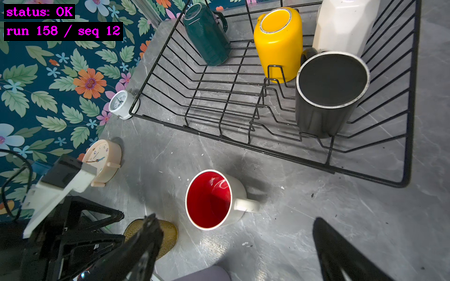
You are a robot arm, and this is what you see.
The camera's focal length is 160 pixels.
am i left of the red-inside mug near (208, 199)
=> No.
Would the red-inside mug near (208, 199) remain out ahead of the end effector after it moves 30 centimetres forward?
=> No.
